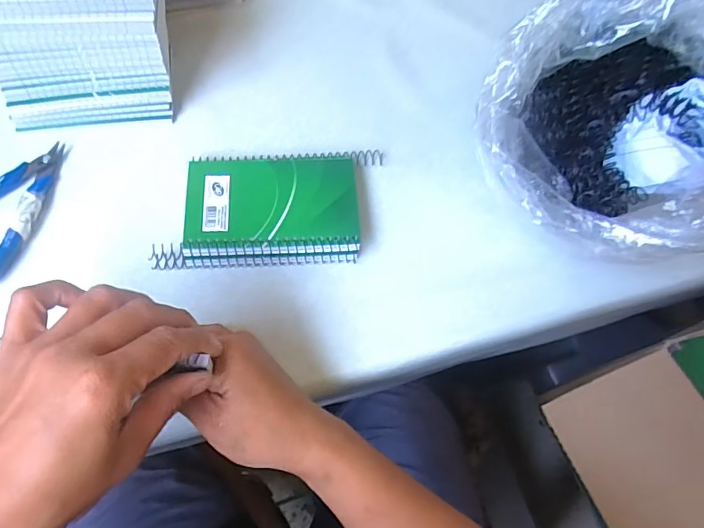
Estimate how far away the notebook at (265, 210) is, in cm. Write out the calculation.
Edge pixels: (152, 245), (361, 234)
Physical size ≈ 16.3 cm
Size in the image = √((361 - 152)² + (245 - 234)²) = 209 px
Focal length ≈ 480 px
Distance = focal length · physical size / size in the image = 480 · 16.3 / 209 = 37.4 cm
